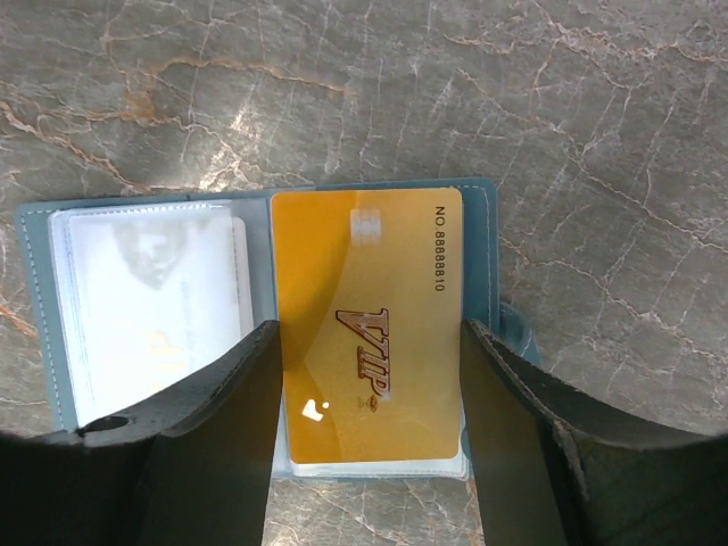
depth from camera for the whitish-grey card at column 154, row 308
A. 277 millimeters
B. 162 millimeters
C. 95 millimeters
-> B
Using depth, how far is the spot at column 76, row 396 from the whitish-grey card at column 154, row 308?
A. 45 millimeters
B. 27 millimeters
-> A
Which is closest to the camera between the orange VIP card at column 370, row 262 and the spot at column 623, row 445?
A. the spot at column 623, row 445
B. the orange VIP card at column 370, row 262
-> A
